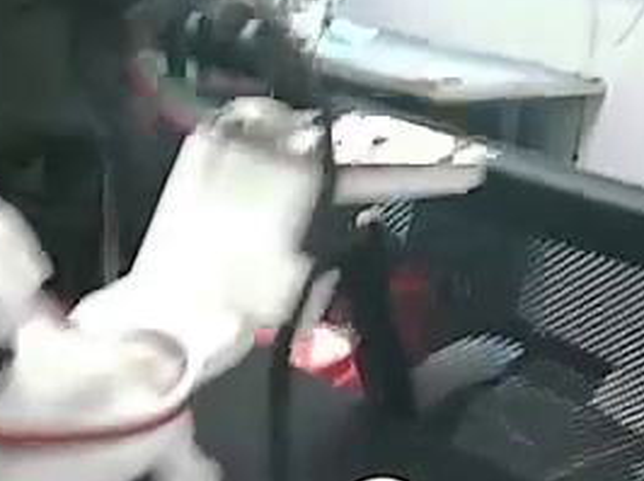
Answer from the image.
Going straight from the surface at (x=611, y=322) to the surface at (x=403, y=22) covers 266.1 cm.
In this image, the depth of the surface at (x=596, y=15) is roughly 263.0 cm.
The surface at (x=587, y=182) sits 48.0 cm from the camera.
